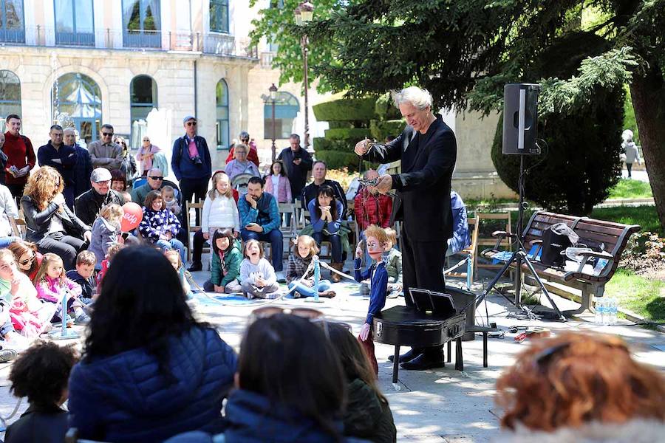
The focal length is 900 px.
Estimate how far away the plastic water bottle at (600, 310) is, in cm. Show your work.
Edges: (599, 297), (599, 323)
Real size ≈ 26.6 cm
Size in the image = 323 - 297 = 26 px
Distance = focal length * real size / size in the image = 900 * 26.6 / 26 = 920.8 cm
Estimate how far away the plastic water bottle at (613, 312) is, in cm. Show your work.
Edges: (613, 297), (612, 324)
Real size ≈ 27.0 cm
Size in the image = sqrt((613 - 612)^2 + (324 - 297)^2) = 27 px
Distance = focal length * real size / size in the image = 900 * 27.0 / 27 = 900.0 cm
